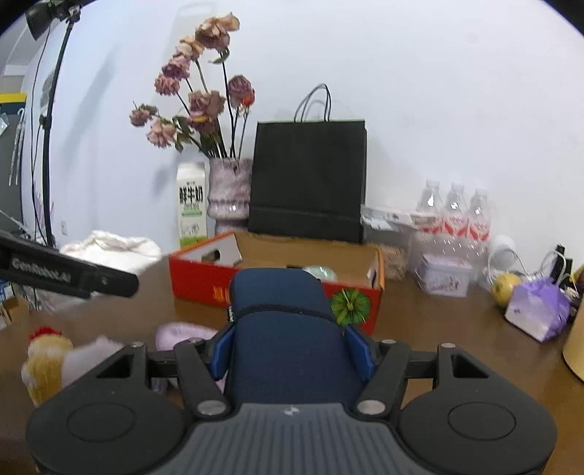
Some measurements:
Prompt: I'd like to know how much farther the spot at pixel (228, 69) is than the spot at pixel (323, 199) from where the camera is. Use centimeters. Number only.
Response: 9.1

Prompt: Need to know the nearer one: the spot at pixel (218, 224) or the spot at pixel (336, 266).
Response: spot at pixel (336, 266)

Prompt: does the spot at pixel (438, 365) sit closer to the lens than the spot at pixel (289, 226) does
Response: Yep.

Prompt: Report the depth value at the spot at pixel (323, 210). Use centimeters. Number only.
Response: 55.1

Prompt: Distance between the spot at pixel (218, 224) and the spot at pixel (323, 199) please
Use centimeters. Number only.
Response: 26.9

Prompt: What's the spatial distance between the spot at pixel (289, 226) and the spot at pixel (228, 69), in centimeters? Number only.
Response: 52.6

